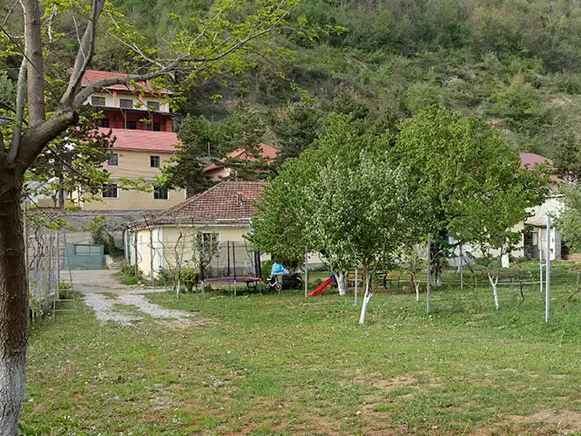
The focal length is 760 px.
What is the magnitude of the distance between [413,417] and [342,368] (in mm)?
3410

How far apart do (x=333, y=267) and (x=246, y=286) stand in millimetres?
10033

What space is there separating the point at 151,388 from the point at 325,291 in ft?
61.7

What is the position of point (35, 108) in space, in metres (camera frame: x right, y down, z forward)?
(-2.24, -0.96, 6.82)

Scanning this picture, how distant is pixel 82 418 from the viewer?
26.8ft

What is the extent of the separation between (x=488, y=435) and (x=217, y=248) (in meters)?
23.7

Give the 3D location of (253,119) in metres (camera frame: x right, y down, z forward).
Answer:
(-2.53, -6.74, 51.82)

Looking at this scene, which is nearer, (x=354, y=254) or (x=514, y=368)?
(x=514, y=368)

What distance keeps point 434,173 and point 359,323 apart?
10402 millimetres

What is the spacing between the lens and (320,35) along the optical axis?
788cm

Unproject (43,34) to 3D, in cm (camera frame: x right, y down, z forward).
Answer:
(-249, -185, 782)

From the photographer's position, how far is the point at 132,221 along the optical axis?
144 ft

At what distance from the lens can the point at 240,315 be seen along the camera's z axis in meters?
20.3

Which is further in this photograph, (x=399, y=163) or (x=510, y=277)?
(x=510, y=277)

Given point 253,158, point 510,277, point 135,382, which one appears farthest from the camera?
point 253,158

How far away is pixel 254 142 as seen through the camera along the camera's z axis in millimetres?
50837

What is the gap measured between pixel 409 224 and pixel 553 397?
10369 mm

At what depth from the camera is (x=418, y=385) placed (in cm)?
931

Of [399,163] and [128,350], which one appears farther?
[399,163]

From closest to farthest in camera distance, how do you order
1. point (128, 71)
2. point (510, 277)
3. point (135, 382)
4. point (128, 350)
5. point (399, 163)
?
point (128, 71)
point (135, 382)
point (128, 350)
point (399, 163)
point (510, 277)

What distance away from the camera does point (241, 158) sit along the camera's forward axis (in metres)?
50.4

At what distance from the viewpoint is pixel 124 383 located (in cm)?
1020

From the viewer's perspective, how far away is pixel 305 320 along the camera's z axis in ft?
61.3
